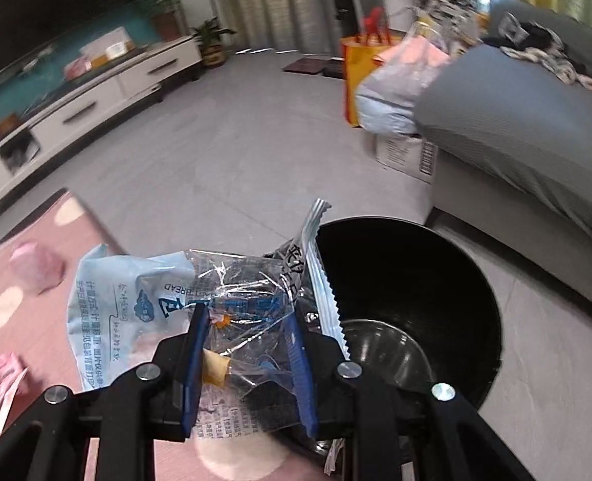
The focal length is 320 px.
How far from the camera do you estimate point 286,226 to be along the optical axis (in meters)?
0.901

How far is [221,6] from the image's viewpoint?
6.505 feet

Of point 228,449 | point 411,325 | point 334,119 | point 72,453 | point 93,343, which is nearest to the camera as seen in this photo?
point 72,453

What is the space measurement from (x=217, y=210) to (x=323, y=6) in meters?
1.663

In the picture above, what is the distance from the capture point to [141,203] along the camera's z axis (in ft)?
3.516

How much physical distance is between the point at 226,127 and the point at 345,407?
1449 mm

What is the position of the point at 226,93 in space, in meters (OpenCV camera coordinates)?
(-0.387, -0.858, 1.670)

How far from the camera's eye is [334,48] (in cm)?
187.2

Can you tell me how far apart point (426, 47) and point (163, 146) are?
1190 millimetres

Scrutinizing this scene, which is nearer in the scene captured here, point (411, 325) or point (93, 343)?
point (93, 343)

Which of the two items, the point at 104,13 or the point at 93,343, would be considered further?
the point at 104,13

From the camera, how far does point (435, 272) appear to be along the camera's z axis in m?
0.297

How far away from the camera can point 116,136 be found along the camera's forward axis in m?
1.541

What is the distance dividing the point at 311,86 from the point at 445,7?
899 mm

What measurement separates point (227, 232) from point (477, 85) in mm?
776

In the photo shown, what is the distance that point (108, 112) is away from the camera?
152.2 cm

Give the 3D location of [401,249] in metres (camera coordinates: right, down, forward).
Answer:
(0.109, 0.009, 0.312)

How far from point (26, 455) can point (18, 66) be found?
2.158 m

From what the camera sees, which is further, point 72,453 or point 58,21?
point 58,21

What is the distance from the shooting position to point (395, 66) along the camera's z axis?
753 millimetres

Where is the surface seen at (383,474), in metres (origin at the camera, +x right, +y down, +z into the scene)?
(0.018, 0.044, 0.046)

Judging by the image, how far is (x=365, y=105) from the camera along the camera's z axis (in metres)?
0.885

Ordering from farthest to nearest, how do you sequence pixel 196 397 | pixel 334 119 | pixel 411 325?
pixel 334 119 > pixel 411 325 > pixel 196 397
